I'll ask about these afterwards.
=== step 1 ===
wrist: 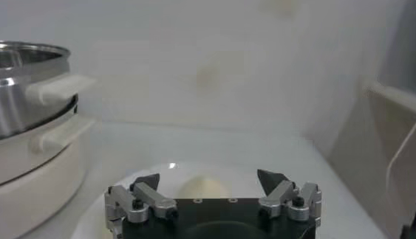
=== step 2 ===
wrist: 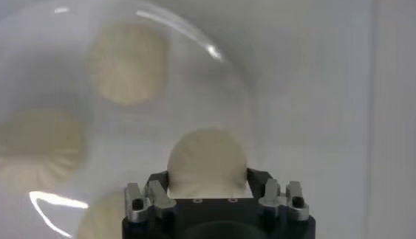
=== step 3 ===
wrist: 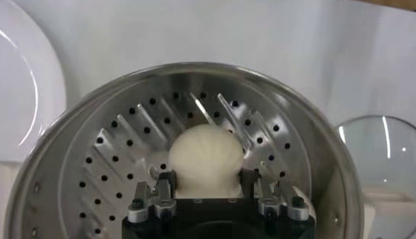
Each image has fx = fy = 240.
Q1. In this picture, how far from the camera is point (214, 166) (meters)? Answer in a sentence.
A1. The z-distance from the camera to point (214, 166) is 0.219 m.

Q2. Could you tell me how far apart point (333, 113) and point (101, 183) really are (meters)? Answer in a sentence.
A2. The distance of point (333, 113) from point (101, 183) is about 0.392 m.

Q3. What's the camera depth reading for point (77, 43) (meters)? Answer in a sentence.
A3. The depth at point (77, 43) is 0.360 m.

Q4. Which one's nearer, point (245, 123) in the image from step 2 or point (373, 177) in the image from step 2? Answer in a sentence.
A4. Of point (245, 123) in the image from step 2 and point (373, 177) in the image from step 2, the one in front from the camera's view is point (245, 123) in the image from step 2.

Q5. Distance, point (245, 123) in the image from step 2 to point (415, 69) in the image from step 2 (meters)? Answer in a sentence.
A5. A string stretched from point (245, 123) in the image from step 2 to point (415, 69) in the image from step 2 would measure 0.250 m.

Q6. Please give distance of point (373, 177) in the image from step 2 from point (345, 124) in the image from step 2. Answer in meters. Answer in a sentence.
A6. The Euclidean distance from point (373, 177) in the image from step 2 to point (345, 124) in the image from step 2 measures 0.089 m.

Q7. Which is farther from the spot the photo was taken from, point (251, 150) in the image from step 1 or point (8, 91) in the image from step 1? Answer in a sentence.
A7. Seen from the camera, of point (251, 150) in the image from step 1 and point (8, 91) in the image from step 1 the further one is point (251, 150) in the image from step 1.

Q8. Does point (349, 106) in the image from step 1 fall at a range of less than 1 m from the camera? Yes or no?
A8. Yes

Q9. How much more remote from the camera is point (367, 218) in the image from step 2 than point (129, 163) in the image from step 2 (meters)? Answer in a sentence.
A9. Taking point (129, 163) in the image from step 2 as the reference, point (367, 218) in the image from step 2 is farther away by 0.101 m.

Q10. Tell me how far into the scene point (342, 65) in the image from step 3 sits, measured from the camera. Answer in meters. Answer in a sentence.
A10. Looking through the camera, point (342, 65) in the image from step 3 is about 0.432 m away.

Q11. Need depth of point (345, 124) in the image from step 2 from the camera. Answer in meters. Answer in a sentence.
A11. The distance from the camera to point (345, 124) in the image from step 2 is 0.356 m.

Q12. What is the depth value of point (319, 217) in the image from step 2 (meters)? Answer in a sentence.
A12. The camera is separated from point (319, 217) in the image from step 2 by 0.345 m.

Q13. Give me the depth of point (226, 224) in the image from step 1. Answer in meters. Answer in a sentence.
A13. In camera coordinates, point (226, 224) in the image from step 1 has a depth of 0.137 m.

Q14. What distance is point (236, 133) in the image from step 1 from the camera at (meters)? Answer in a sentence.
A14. The distance between the lens and point (236, 133) in the image from step 1 is 0.642 m.

